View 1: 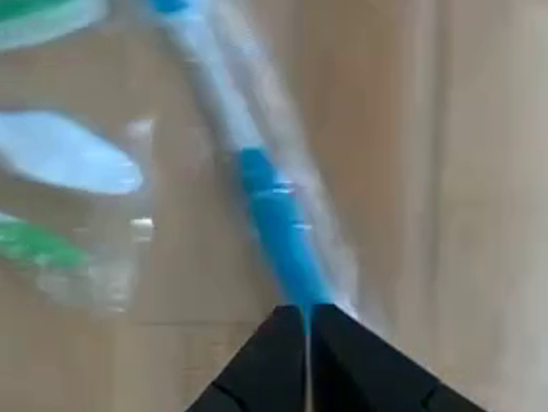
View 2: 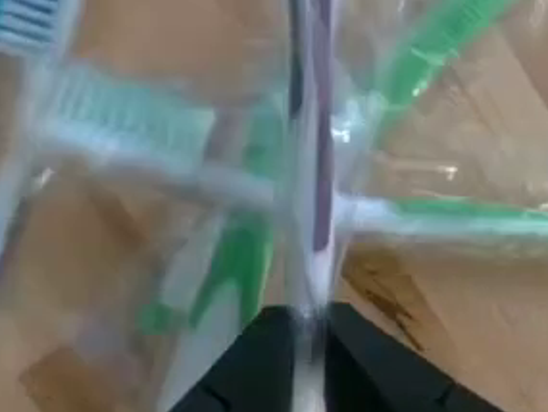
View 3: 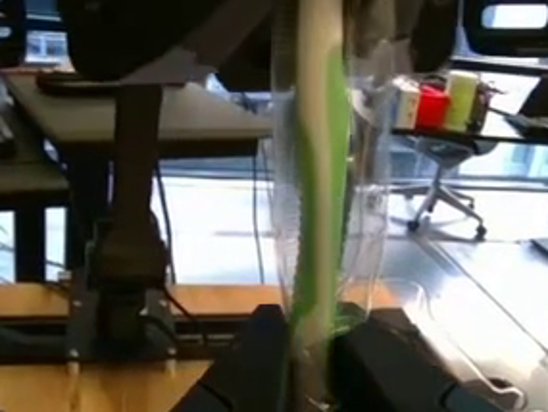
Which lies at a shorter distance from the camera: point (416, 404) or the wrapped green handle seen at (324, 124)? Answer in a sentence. Point (416, 404) is the nearer one.
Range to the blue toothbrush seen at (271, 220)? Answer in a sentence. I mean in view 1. I'd say 6.2 inches.
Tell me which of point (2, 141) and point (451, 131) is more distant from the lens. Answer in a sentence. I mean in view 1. That would be point (451, 131).
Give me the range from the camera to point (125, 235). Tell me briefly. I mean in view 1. About 5.9 inches.
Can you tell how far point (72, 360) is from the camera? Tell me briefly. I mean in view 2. Around 5.5 inches.
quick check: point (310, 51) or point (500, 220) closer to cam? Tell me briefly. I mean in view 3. Point (310, 51), I think.
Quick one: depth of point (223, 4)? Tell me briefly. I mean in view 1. Depth: 6.2 inches.
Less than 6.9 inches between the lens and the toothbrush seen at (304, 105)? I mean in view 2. Yes.
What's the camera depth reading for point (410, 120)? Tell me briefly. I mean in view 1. 7.1 inches.
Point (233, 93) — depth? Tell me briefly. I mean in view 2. Roughly 5.2 inches.
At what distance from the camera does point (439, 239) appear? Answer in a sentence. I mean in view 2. Point (439, 239) sits about 5.4 inches away.
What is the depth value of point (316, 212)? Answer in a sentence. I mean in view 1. I'd say 6.6 inches.
